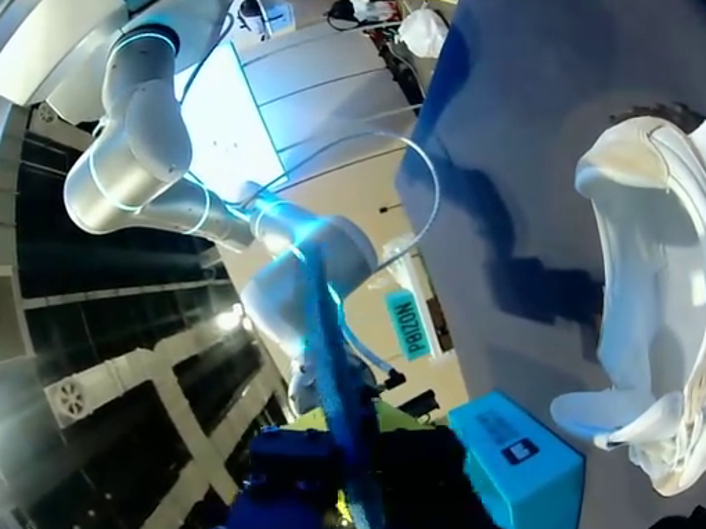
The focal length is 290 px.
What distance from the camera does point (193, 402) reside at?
4183 millimetres

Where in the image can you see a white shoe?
(665, 321)

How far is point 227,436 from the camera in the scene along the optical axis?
460.4 cm

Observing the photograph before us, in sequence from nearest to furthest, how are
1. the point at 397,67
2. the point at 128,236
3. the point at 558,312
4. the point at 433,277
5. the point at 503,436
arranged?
the point at 558,312, the point at 503,436, the point at 433,277, the point at 397,67, the point at 128,236

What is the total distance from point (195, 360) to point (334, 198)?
4.471 m

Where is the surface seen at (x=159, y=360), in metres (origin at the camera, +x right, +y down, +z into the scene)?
(-3.164, 1.495, 3.826)

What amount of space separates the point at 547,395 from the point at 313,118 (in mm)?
2290

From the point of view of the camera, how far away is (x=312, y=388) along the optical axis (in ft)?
0.852

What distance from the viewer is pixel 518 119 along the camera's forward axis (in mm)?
265

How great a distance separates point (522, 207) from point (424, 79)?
204.8 centimetres

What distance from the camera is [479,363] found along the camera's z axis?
2.302 ft

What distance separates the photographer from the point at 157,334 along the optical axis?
13.138 ft

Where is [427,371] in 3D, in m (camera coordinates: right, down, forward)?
(0.638, 0.915, 2.338)

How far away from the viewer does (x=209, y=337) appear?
5357 mm

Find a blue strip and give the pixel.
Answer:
(331, 393)

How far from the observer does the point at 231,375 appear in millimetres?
5595

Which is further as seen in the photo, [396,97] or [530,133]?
[396,97]

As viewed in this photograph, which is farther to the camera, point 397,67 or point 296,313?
point 397,67

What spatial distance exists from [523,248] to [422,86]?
2.103 meters
